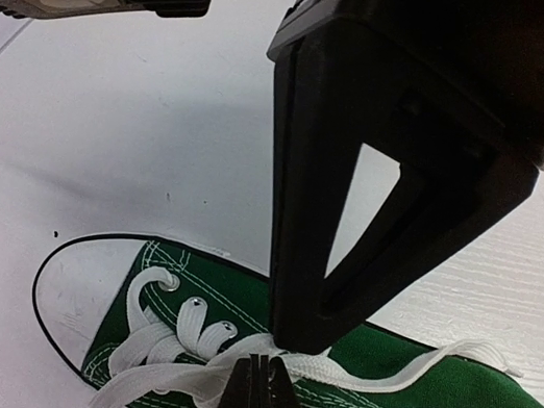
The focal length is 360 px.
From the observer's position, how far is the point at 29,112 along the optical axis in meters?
0.263

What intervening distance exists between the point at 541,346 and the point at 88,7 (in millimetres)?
255

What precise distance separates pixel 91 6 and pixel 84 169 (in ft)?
0.623

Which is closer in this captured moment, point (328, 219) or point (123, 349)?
point (328, 219)

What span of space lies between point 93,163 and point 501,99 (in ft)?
0.801

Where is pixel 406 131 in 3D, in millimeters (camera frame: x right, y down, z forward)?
(28, -15, 68)

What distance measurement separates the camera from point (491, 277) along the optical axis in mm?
179

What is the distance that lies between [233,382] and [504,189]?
0.080 meters

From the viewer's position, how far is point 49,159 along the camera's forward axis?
0.772 ft

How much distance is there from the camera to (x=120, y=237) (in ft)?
0.546

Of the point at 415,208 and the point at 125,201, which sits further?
the point at 125,201

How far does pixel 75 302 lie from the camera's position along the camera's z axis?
0.460 feet

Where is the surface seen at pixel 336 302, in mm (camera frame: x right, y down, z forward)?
(17, 26, 90)

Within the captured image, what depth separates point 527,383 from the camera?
0.147m

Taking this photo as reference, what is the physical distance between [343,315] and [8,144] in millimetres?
305

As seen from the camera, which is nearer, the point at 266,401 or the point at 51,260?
the point at 266,401

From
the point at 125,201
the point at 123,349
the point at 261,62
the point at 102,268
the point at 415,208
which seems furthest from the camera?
the point at 261,62

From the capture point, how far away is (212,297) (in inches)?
5.81

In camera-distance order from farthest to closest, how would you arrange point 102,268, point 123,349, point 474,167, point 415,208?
point 102,268, point 123,349, point 415,208, point 474,167

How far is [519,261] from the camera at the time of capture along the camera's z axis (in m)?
0.182

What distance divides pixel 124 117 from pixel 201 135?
69mm

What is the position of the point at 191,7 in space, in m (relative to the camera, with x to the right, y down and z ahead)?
(-0.018, -0.044, 0.069)

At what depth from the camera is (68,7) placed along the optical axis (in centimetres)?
6.3
